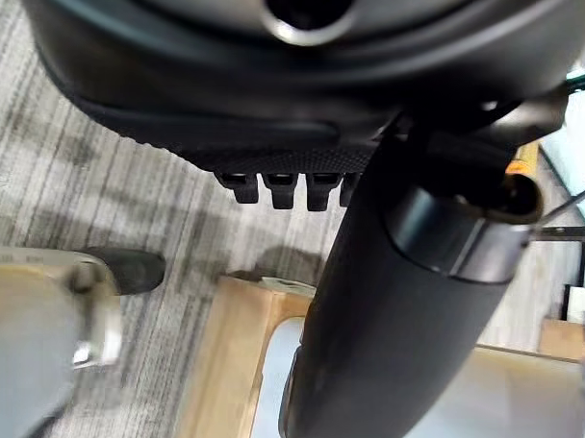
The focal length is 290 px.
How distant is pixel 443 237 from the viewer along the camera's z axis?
0.203 feet

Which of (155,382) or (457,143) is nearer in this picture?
(457,143)

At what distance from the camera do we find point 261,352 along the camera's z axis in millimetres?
352

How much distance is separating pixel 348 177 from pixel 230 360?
36.5cm

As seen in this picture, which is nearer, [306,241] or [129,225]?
[129,225]

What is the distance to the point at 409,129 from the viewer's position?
0.064m

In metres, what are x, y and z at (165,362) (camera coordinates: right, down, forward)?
(-0.203, 0.232, 0.468)

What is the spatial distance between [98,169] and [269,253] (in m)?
0.300

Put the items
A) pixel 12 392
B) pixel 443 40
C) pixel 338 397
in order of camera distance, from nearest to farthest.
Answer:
1. pixel 443 40
2. pixel 338 397
3. pixel 12 392

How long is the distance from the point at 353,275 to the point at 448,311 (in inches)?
0.96

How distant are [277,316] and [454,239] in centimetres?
32.7

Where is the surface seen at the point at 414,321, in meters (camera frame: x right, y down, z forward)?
(0.031, 0.026, 0.072)

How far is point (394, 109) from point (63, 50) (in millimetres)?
58

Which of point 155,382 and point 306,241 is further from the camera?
point 306,241

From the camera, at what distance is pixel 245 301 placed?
1.368 ft

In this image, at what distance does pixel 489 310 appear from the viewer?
0.233 feet

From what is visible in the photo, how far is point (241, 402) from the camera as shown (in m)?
0.361

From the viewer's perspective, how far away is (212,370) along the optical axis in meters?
0.458

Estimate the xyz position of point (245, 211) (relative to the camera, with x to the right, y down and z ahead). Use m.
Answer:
(-0.085, -0.012, 0.541)

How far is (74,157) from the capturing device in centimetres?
42.4

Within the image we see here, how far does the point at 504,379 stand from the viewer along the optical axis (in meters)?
0.158

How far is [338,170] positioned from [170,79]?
68 mm

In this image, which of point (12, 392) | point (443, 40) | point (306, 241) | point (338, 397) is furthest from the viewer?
point (306, 241)
